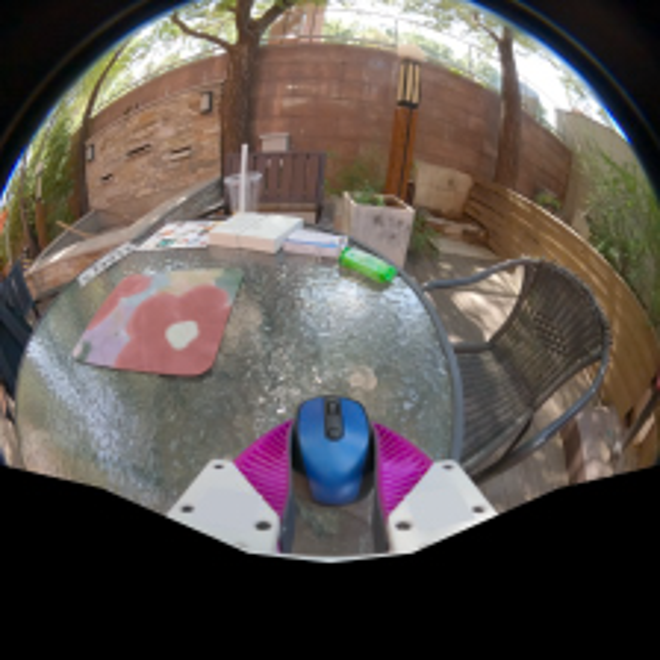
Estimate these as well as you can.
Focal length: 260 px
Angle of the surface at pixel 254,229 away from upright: 87°
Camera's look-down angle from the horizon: 43°
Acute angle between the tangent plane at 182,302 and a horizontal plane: 0°
